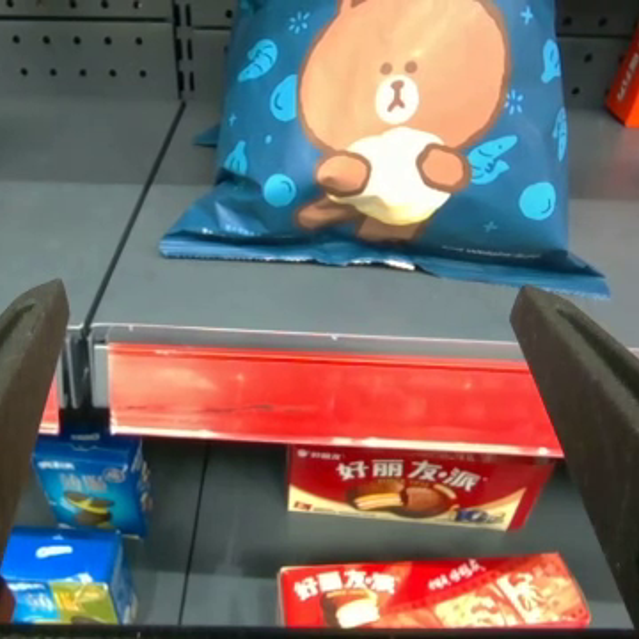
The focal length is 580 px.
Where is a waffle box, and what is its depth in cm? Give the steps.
Position in the image: (458, 489)
Edge pixels: (290, 481), (538, 495)
Span in the image = √((538 - 290)² + (495 - 481)²) = 248 px
Physical span ≈ 25.2 cm
Depth = focal length · physical span / span in the image = 580 · 25.2 / 248 = 58.9 cm
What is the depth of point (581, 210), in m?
0.335
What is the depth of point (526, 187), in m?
0.264
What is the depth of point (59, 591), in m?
0.431
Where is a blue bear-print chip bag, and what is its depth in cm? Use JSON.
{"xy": [391, 151], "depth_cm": 25.2}
